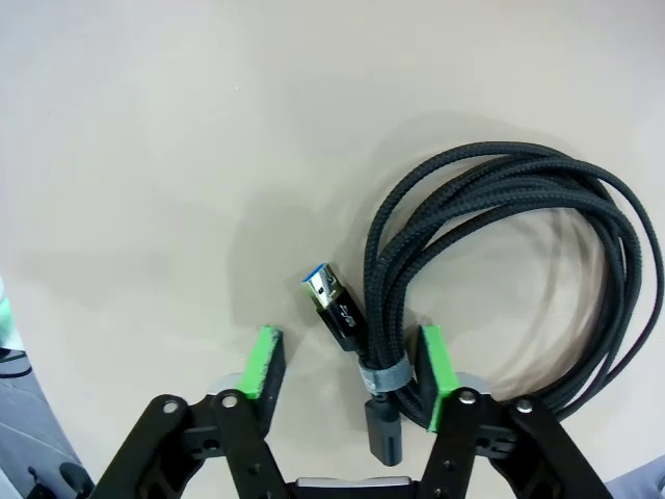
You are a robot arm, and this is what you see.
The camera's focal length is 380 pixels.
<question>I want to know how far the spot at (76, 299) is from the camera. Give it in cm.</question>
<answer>14.7</answer>
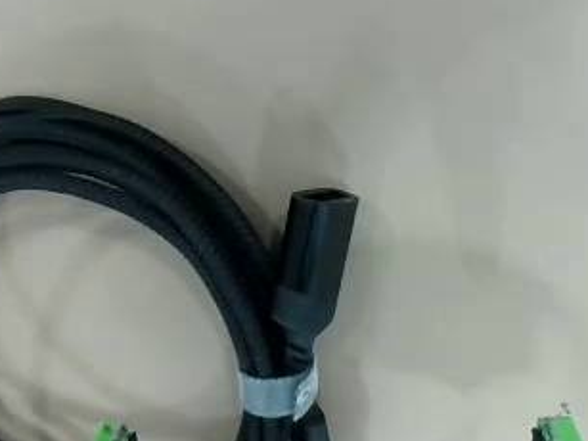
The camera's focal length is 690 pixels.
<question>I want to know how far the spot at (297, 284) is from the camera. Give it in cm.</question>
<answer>14.9</answer>
